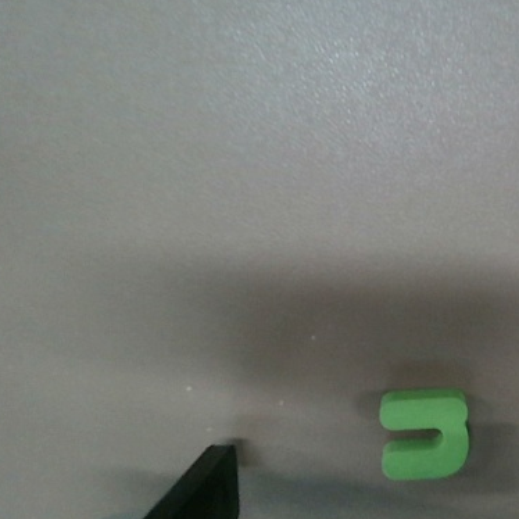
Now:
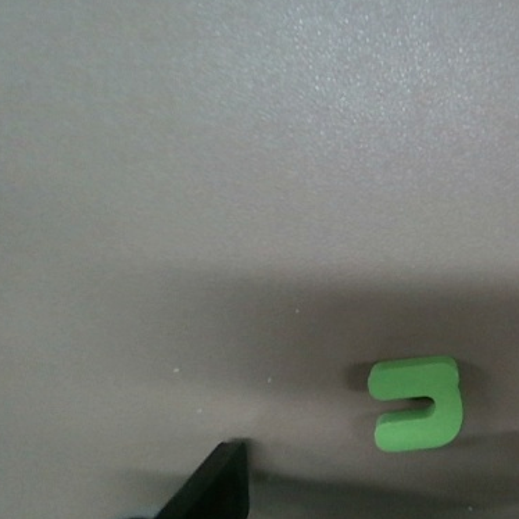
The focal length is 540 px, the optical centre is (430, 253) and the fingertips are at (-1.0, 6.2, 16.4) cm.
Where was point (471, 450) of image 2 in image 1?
[473, 480]
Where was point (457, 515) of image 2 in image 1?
out of view
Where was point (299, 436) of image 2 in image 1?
[294, 438]
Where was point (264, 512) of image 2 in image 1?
[257, 509]
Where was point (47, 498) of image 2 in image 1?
[28, 498]
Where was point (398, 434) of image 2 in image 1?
[405, 463]
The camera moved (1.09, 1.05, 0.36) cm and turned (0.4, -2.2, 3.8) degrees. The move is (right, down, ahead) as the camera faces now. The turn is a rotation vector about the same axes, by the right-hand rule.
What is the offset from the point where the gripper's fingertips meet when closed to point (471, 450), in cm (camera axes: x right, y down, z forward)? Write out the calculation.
Same point in image 1: (473, 480)
Lens distortion: small
With the camera's turn undone = (473, 480) rotated by (-0.4, 2.2, -3.8) degrees = (509, 481)
Shift in x = 509 - 471 = 38 px
Pixels from centre = 509 - 430 = 79 px
Depth = (focal length * move right - pixels from centre * move ahead) / shift = (540 * 1.09 - 79 * 0.36) / 38 = (588.6 - 28.44) / 38 = 560.16 / 38 = 14.7 cm
Right of the camera = (x - centre x) * depth / focal length = (471 - 430) * 14.7 / 540 = 1.1 cm
Down from the camera = (y - centre y) * depth / focal length = (450 - 253) * 14.7 / 540 = 5.4 cm
From the fingertips = (right, down, depth) - fingertips = (1.1, 5.4, 14.7) - (-1.0, 6.2, 16.4) = (2.1, -0.8, -1.7) cm
Would the fingertips close on that exact spot? maybe
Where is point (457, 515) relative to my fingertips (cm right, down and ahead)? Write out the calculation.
Same point in image 1: out of view, so can't triangulate
Estimated depth: about 15.1 cm
Right of the camera = (x - centre x) * depth / focal length = (457 - 430) * 15.1 / 540 = 0.8 cm
Down from the camera = (y - centre y) * depth / focal length = (515 - 253) * 15.1 / 540 = 7.3 cm
From the fingertips = (right, down, depth) - fingertips = (0.8, 7.3, 15.1) - (-1.0, 6.2, 16.4) = (1.8, 1.1, -1.3) cm
Would the fingertips close on that exact spot? maybe
